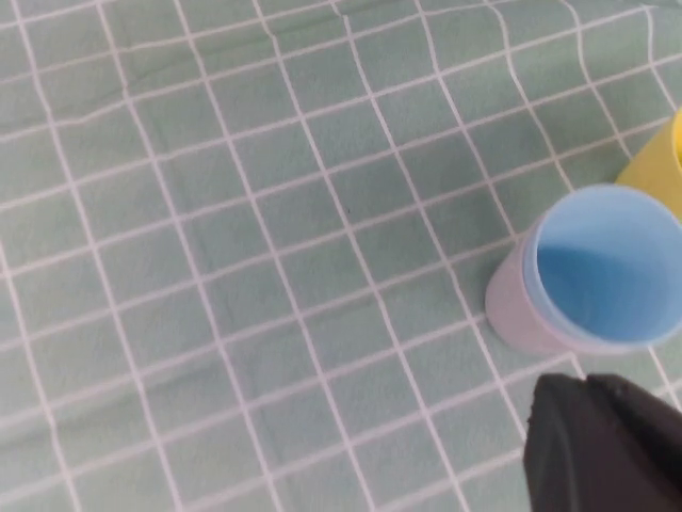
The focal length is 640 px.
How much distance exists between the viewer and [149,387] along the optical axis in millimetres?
370

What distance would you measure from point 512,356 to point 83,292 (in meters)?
0.253

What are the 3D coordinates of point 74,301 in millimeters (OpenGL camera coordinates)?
(-153, -22, -383)

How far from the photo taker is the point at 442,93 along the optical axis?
1.385ft

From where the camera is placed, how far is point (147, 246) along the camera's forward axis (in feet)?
1.297

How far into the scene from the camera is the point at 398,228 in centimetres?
40.4

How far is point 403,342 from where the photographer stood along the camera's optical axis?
38.2 centimetres

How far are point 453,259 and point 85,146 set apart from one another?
0.243 metres

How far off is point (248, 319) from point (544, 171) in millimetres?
205

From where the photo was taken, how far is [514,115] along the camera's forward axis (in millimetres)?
415

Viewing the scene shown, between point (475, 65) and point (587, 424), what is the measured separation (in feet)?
1.218

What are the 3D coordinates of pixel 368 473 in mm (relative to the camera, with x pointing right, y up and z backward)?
(18, -115, -357)

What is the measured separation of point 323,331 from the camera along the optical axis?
1.261 ft

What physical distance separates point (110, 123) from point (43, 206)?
6.8 cm

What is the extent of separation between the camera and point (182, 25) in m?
0.438

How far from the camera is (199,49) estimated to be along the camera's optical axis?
0.434m

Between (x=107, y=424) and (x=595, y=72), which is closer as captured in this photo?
(x=107, y=424)

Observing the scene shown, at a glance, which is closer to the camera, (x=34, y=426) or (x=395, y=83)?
(x=34, y=426)

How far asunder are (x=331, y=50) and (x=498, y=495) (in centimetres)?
29.4

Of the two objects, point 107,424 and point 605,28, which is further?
point 605,28

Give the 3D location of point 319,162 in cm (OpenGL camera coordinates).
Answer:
(-1.0, 6.5, -41.4)
